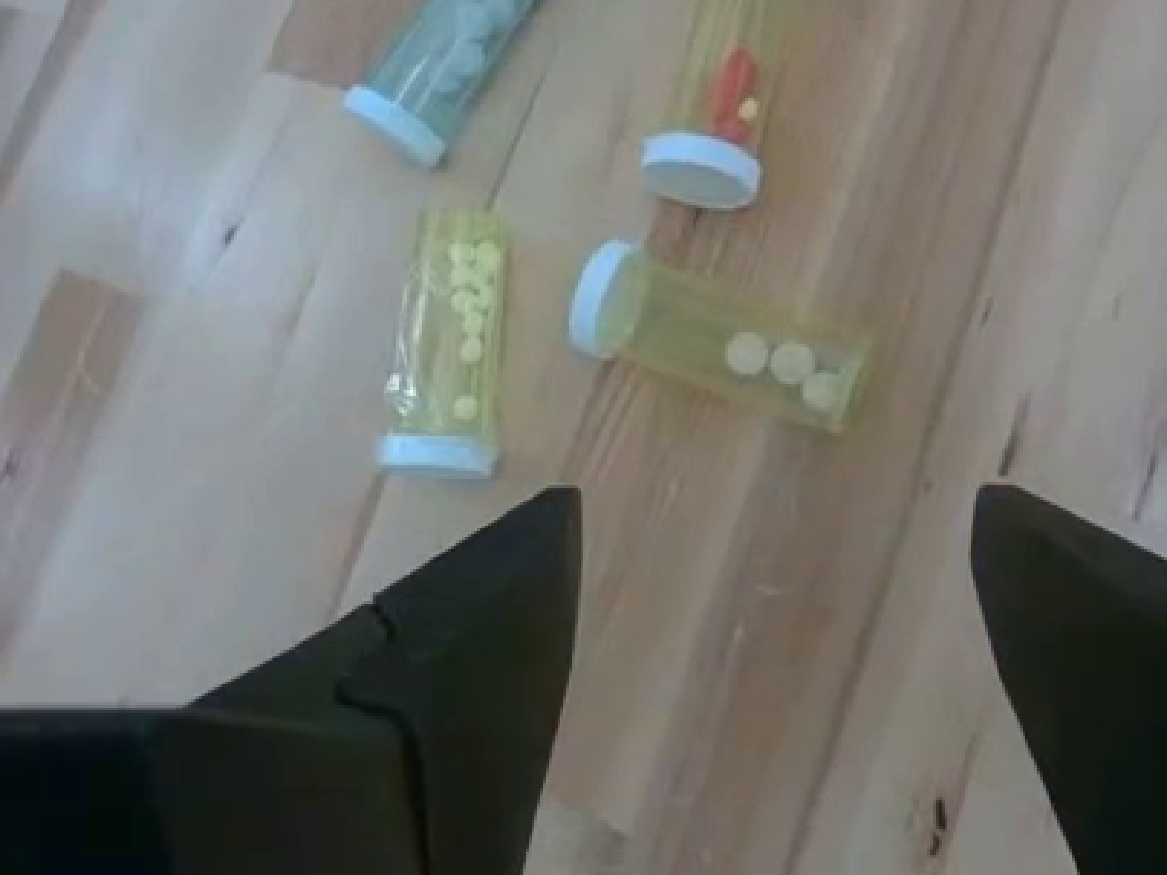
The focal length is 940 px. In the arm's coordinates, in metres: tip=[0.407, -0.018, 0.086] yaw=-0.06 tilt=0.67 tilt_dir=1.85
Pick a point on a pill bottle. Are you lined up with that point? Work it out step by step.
Pill bottle: pixel (420, 85)
Going straight down, the gripper lands at: (853, 561)
Gap right in the image ≈ -0.101 m
Gap up in the image ≈ 0.116 m
Image right, in the arm's axes = (cos(yaw), sin(yaw)) = (cos(-0.06), sin(-0.06)) = (0.998, -0.060)
Image up, in the arm's axes = (-sin(yaw), cos(yaw)) = (0.060, 0.998)
Move = gap right × image right + gap up × image up = -0.101 × (0.998, -0.060) + 0.116 × (0.060, 0.998) = (-0.094, 0.122) m
Target = tip + move = (0.407, -0.018) + (-0.094, 0.122) = (0.313, 0.104) m
Length of the move = √((-0.094)² + 0.122²) = 0.154 m
Lined up (within 0.02 m)? 0.154 ≥ 0.02, so no
